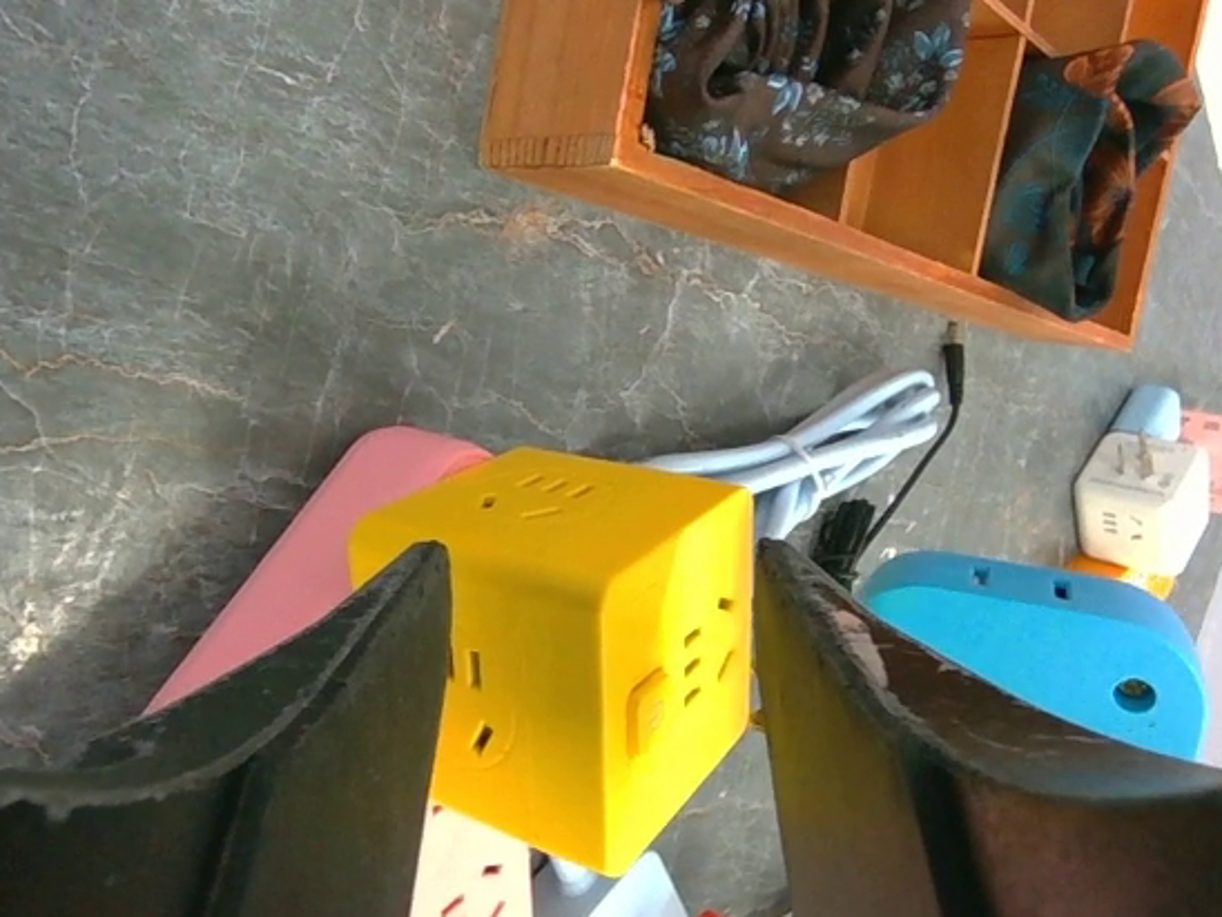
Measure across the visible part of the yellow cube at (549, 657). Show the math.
Physical size ≈ 7.8 cm
Edges: (547, 850), (553, 453)
Apparent size = √((553 - 547)² + (850 - 453)²) = 397 px
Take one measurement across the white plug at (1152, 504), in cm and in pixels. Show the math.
Physical size ≈ 7.7 cm
Edges: (1073, 490), (1206, 515)
Apparent size = √((1206 - 1073)² + (515 - 490)²) = 135 px
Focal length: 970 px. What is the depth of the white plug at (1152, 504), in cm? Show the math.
Depth = focal length · physical size / apparent size = 970 · 7.7 / 135 = 55.3 cm
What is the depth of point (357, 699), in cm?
9.1
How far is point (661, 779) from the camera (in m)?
0.178
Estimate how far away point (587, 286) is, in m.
0.269
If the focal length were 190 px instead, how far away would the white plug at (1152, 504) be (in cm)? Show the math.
Depth = focal length · physical size / apparent size = 190 · 7.7 / 135 = 10.8 cm
